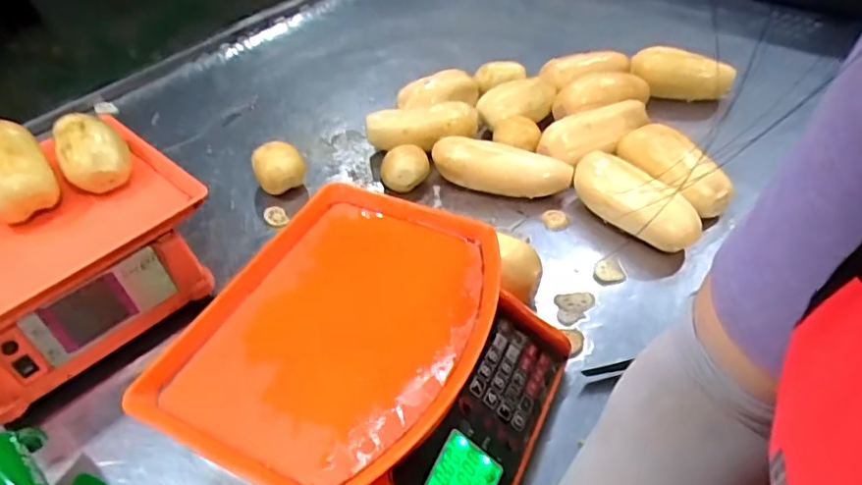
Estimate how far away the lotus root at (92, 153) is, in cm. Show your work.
Edge pixels: (92, 115), (92, 193)
Real size ≈ 8.4 cm
Size in the image = 193 − 115 = 78 px
Focal length ≈ 580 px
Distance from the camera = focal length × real size / size in the image = 580 × 8.4 / 78 = 62.5 cm
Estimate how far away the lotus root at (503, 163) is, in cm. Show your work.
Edge pixels: (431, 155), (571, 184)
Real size ≈ 18.2 cm
Size in the image = √((571 − 431)² + (184 − 155)²) = 143 px
Distance from the camera = focal length × real size / size in the image = 580 × 18.2 / 143 = 73.8 cm
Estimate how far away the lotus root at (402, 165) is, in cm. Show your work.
Edge pixels: (379, 169), (430, 169)
Real size ≈ 6.7 cm
Size in the image = 430 − 379 = 51 px
Distance from the camera = focal length × real size / size in the image = 580 × 6.7 / 51 = 76.2 cm
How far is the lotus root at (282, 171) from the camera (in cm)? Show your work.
Edge pixels: (252, 167), (306, 167)
Real size ≈ 7.4 cm
Size in the image = 306 − 252 = 54 px
Distance from the camera = focal length × real size / size in the image = 580 × 7.4 / 54 = 79.5 cm
